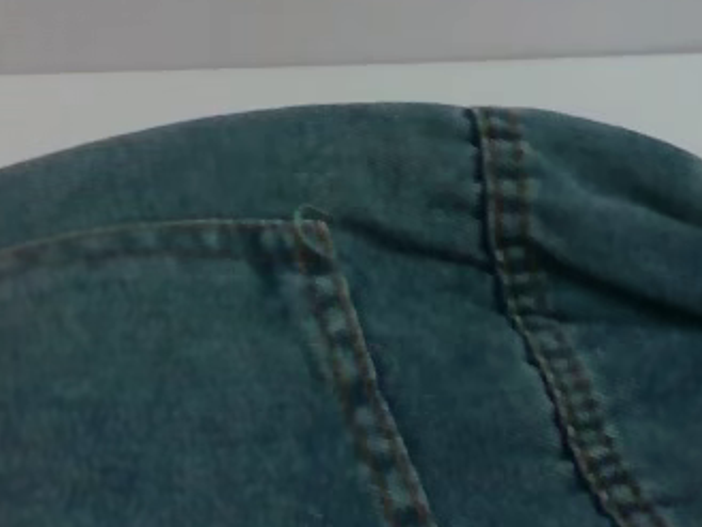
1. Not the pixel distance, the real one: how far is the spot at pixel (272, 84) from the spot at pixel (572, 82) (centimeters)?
~13.3 cm
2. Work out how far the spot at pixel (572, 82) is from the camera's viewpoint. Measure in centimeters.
~53.8 cm
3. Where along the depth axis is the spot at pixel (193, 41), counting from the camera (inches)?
~18.0 in
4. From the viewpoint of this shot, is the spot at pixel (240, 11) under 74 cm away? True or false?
True
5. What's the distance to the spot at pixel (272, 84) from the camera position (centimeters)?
~48.0 cm
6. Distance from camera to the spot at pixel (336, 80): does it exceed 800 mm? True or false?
False
